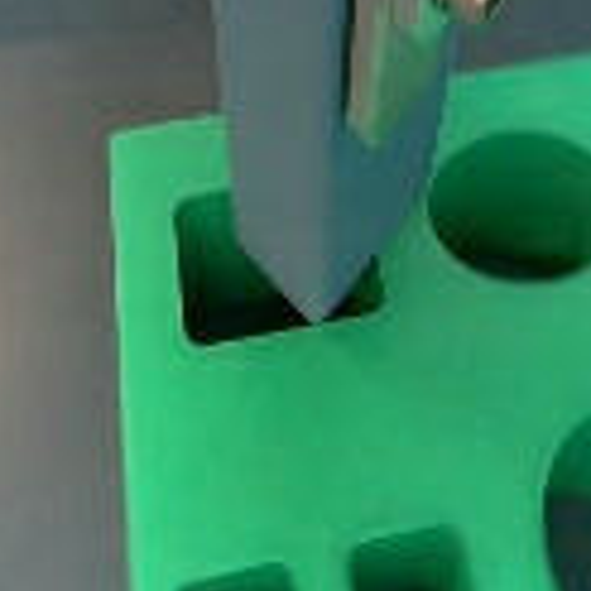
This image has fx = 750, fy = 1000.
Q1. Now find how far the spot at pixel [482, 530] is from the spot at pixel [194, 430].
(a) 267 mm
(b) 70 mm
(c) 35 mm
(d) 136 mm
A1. b

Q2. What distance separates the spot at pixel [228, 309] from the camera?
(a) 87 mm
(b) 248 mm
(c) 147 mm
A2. b

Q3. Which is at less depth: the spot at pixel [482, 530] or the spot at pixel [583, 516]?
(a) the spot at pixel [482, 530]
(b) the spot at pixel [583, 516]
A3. a

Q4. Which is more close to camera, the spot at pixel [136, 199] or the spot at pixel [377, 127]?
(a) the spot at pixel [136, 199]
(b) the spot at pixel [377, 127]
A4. b

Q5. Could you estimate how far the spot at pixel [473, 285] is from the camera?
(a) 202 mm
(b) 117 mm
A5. a

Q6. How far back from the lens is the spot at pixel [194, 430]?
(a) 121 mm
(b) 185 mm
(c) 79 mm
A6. b

